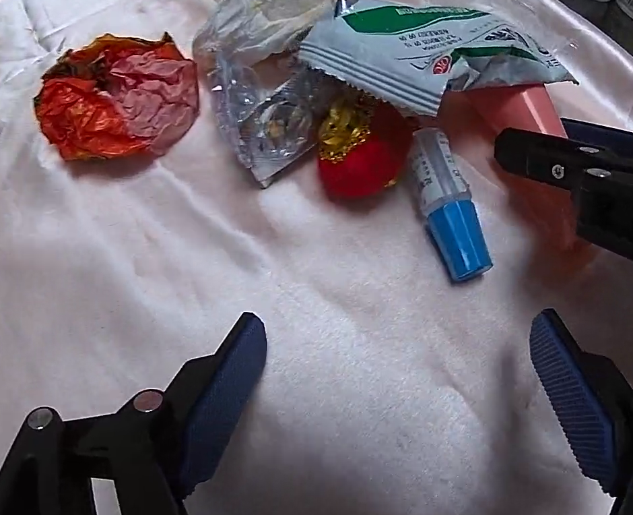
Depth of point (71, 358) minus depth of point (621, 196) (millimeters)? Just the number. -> 47
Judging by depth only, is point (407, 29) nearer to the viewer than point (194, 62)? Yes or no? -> Yes.
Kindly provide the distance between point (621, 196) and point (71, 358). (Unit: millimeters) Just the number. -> 173
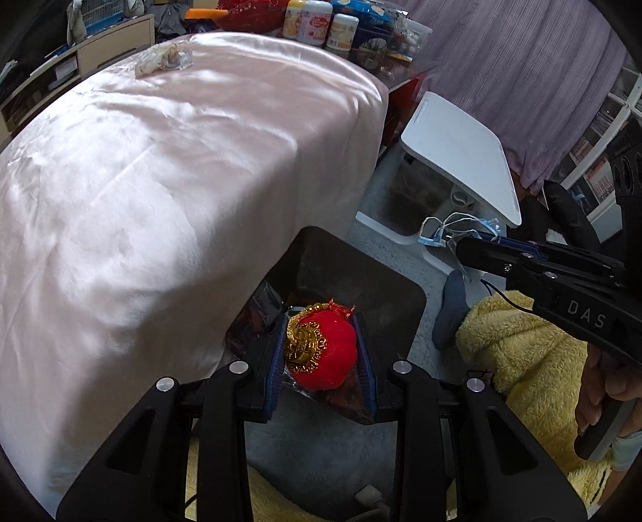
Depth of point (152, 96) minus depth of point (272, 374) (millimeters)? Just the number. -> 97
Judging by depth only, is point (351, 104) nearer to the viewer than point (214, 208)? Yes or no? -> No.
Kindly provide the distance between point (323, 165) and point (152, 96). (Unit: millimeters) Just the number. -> 206
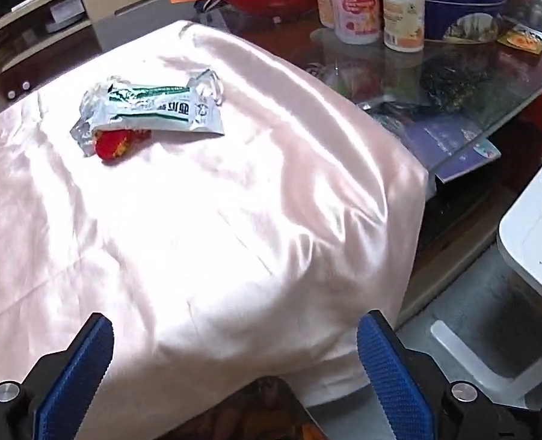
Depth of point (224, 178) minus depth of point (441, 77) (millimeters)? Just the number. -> -77
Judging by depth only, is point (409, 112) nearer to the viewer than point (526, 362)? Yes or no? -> Yes.
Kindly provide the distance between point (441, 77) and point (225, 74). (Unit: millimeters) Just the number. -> 242
